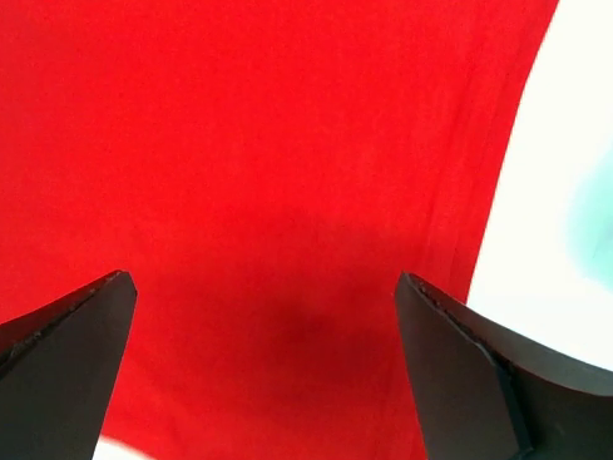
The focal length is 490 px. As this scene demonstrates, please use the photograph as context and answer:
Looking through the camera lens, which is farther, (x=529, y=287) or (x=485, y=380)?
(x=529, y=287)

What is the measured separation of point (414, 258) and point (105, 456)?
0.730ft

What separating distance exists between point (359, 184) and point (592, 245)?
12.5 centimetres

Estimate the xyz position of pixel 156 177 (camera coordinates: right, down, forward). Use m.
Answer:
(-0.085, -0.030, 0.274)

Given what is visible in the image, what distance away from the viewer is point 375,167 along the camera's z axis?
10.42 inches

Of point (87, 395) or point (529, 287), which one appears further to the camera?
point (529, 287)

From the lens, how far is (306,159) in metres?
0.267

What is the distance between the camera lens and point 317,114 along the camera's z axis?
0.865 ft

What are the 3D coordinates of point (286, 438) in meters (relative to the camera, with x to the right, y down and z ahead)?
(-0.012, 0.121, 0.285)

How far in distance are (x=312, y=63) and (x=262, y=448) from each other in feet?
0.724

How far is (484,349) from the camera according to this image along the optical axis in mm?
90

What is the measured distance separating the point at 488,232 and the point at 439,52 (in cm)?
9.8

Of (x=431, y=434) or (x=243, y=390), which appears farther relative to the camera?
(x=243, y=390)

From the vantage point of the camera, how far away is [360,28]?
0.844 feet

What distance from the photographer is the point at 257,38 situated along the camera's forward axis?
26.1 cm

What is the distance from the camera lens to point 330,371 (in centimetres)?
27.9

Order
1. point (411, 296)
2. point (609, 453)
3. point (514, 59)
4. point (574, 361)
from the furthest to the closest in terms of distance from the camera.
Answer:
point (514, 59) > point (411, 296) > point (574, 361) > point (609, 453)

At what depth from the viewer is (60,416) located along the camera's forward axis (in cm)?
10.0

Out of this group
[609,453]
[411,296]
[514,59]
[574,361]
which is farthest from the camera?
[514,59]

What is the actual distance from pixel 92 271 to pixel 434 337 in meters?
0.229

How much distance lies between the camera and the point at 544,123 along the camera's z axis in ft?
0.842

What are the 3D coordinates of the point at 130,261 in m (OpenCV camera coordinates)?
(-0.102, 0.018, 0.281)

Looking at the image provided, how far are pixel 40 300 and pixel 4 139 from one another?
0.319ft
